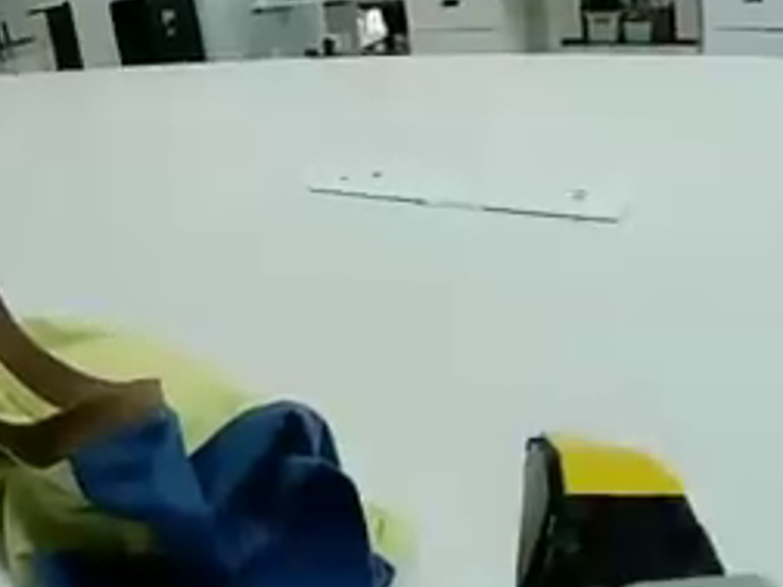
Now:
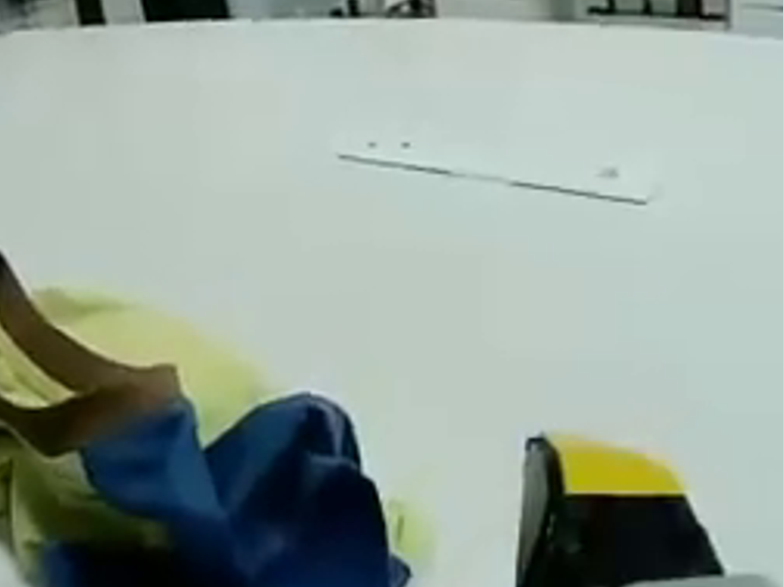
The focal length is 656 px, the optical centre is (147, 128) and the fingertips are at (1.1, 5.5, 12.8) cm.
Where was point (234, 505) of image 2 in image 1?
[218, 499]
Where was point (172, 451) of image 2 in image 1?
[157, 456]
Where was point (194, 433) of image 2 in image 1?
[178, 440]
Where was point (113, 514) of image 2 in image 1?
[102, 522]
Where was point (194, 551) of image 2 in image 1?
[179, 549]
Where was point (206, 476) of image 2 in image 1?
[191, 477]
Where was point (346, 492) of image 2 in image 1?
[326, 489]
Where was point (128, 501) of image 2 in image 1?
[116, 504]
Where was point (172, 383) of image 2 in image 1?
[155, 394]
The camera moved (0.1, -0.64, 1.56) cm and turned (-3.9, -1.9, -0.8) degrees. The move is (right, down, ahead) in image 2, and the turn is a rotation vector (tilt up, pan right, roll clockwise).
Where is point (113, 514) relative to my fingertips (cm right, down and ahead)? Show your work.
In image 1: (102, 522)
Lens distortion: too large to triangulate
Depth by eye ≈ 21.7 cm
Right of the camera ≈ -1.3 cm
Down from the camera ≈ 14.6 cm
From the fingertips = (right, down, depth) - fingertips = (-1.3, 14.6, 21.7) - (1.1, 5.5, 12.8) = (-2.4, 9.1, 8.9) cm
Would the fingertips close on that exact spot? no
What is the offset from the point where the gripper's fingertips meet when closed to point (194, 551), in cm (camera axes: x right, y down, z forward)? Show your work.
In image 1: (179, 549)
Lens distortion: large, but it mostly cancels out here
With the camera's turn undone = (179, 549) rotated by (3.9, 1.9, 0.8) degrees = (194, 490)
Shift in y = 490 - 551 = -61 px
Pixels from centre = 490 - 128 = 362 px
Depth = (focal length * move down - pixels from centre * move ahead) / shift = (656 * (-0.64) - 362 * 1.56) / (-61) = (-419.84 - 564.72) / (-61) = -984.56 / (-61) = 16.1 cm
Right of the camera ≈ 1.4 cm
Down from the camera ≈ 12.2 cm
From the fingertips = (right, down, depth) - fingertips = (1.4, 12.2, 16.1) - (1.1, 5.5, 12.8) = (0.3, 6.7, 3.3) cm
Would the fingertips close on that exact spot? no
